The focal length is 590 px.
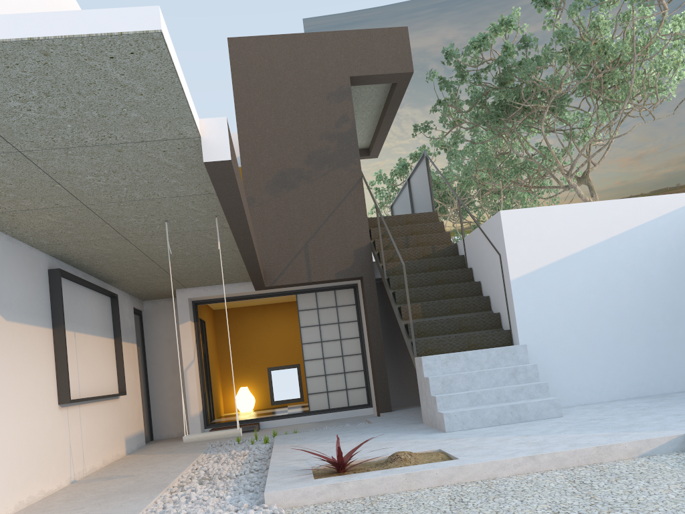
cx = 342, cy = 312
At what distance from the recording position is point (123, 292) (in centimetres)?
824

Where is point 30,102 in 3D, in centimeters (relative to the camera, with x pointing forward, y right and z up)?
(275, -145, 98)

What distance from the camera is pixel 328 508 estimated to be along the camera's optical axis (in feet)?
11.8

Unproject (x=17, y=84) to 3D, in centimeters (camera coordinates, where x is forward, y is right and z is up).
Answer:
(258, -142, 100)

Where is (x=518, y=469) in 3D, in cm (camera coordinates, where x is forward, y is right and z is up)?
(392, 117, -104)

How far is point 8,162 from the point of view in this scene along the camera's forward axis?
339 centimetres

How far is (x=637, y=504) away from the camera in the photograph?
2931 mm

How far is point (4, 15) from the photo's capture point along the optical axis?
7.46 ft

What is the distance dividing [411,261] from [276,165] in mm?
2488

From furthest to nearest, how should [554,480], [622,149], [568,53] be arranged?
[622,149]
[568,53]
[554,480]

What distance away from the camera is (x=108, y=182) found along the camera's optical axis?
3.90 m

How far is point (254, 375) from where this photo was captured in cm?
1172

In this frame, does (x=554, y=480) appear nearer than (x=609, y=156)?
Yes

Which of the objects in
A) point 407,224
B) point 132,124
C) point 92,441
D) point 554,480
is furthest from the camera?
point 407,224

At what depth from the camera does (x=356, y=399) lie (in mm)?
9173

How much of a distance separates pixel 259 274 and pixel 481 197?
31.4 feet

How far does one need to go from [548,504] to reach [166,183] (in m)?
3.13

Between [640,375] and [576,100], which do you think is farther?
[576,100]

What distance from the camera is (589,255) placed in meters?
6.66

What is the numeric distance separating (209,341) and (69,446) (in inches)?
193

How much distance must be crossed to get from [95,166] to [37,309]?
2.21 metres

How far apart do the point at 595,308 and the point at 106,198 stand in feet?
17.0

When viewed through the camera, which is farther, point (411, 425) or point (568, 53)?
point (568, 53)
